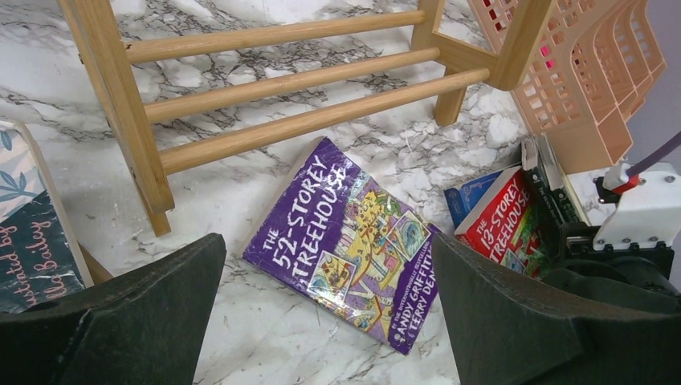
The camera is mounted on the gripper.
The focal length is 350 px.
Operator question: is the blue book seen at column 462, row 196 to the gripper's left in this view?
no
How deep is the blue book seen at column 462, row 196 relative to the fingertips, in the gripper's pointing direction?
around 18.3 centimeters
